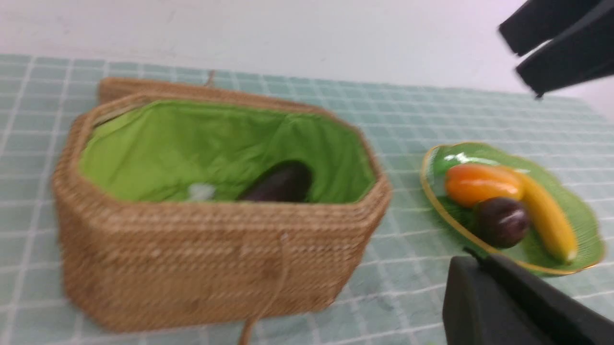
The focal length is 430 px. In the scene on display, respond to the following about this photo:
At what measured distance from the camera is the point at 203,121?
42.7 centimetres

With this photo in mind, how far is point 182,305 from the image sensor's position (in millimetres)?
344

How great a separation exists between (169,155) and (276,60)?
0.359 meters

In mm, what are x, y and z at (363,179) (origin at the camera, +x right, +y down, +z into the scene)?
(48, 1, 390)

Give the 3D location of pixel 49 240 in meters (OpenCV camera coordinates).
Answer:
(-0.243, 0.058, 0.406)

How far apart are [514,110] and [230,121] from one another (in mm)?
681

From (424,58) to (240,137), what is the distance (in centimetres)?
50.8

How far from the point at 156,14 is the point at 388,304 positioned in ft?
1.696

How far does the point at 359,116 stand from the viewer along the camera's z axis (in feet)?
2.352

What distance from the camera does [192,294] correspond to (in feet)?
1.110

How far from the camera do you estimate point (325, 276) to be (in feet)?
1.217

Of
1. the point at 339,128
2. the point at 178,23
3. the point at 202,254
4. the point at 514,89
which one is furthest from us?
the point at 514,89

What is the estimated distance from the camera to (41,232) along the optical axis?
1.345ft

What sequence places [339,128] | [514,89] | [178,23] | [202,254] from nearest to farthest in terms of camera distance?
[202,254]
[339,128]
[178,23]
[514,89]

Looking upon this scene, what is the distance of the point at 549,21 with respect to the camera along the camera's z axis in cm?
26.9

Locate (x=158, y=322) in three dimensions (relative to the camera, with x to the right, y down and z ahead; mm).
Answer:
(-123, 117, 352)

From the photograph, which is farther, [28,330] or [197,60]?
[197,60]

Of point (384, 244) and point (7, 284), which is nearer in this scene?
point (7, 284)

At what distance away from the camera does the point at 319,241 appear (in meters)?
0.338

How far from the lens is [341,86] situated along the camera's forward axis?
78.3 cm

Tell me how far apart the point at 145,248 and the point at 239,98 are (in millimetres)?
193

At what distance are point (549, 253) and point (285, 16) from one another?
1.667 ft

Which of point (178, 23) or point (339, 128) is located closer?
point (339, 128)
